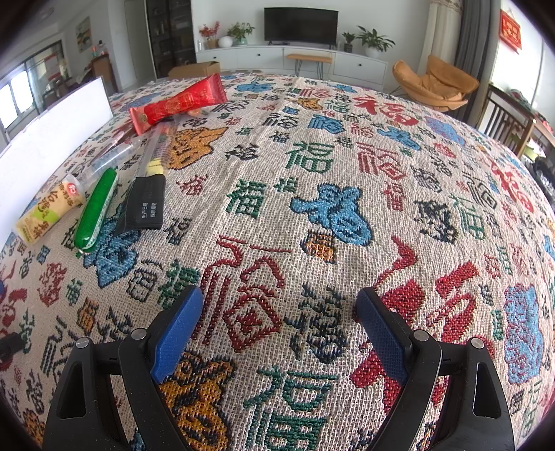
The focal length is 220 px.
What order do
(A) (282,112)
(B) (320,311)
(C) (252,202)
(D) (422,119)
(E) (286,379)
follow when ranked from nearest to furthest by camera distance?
(E) (286,379) < (B) (320,311) < (C) (252,202) < (A) (282,112) < (D) (422,119)

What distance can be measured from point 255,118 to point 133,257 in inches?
8.09

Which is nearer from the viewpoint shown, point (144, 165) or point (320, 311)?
point (320, 311)

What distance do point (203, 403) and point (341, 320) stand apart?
0.265 feet

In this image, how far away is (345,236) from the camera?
0.14 metres

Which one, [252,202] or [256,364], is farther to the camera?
[252,202]

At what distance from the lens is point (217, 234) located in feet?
0.45

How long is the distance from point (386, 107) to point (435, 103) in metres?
1.40

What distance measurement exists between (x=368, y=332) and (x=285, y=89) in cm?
37.5

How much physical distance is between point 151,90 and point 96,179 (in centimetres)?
37.4

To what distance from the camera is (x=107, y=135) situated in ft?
0.86

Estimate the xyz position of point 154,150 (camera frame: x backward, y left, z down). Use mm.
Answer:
(-184, 121, -74)

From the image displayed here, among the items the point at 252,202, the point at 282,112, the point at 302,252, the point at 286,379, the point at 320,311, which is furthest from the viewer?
the point at 282,112

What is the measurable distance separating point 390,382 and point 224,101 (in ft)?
1.04

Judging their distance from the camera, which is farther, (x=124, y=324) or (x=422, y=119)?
(x=422, y=119)

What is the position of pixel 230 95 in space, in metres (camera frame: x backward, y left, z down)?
(-0.314, 0.077, -0.214)

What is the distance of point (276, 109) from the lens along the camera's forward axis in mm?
261

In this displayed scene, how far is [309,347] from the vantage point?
0.09 m

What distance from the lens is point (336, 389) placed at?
0.262ft

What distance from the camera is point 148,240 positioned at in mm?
133

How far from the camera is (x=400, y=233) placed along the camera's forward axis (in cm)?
13.9

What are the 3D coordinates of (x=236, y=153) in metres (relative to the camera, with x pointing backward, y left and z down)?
(-0.195, 0.038, -0.066)

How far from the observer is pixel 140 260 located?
0.409 ft
